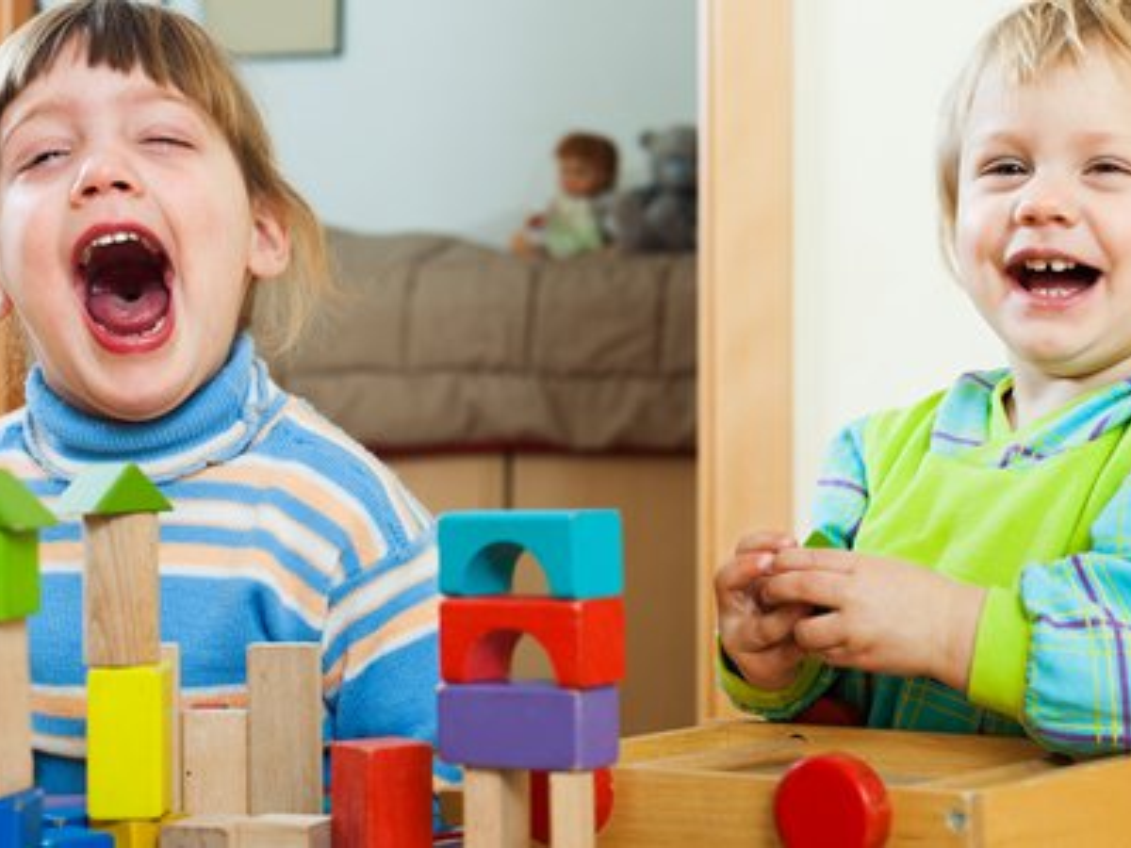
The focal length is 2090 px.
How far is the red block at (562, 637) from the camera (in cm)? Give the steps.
Endpoints: (439, 639), (626, 644)
Physical size ≈ 7.0 cm
Size in pixels = √((626 - 439)² + (644 - 639)²) = 187 px
Distance = focal length · physical size / size in pixels = 2090 · 7.0 / 187 = 78.2 cm
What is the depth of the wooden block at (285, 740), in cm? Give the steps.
Endpoints: (286, 643), (285, 813)
Physical size ≈ 7.7 cm
Size in pixels = √((286 - 285)² + (813 - 643)²) = 170 px
Distance = focal length · physical size / size in pixels = 2090 · 7.7 / 170 = 94.7 cm
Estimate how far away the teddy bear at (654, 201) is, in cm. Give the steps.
Endpoints: (654, 128), (654, 253)
Physical size ≈ 21.2 cm
Size in pixels = 253 - 128 = 125 px
Distance = focal length · physical size / size in pixels = 2090 · 21.2 / 125 = 354.5 cm
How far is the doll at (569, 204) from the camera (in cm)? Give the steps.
Endpoints: (601, 134), (544, 256)
Physical size ≈ 25.3 cm
Size in pixels = √((601 - 544)² + (256 - 134)²) = 135 px
Distance = focal length · physical size / size in pixels = 2090 · 25.3 / 135 = 391.7 cm
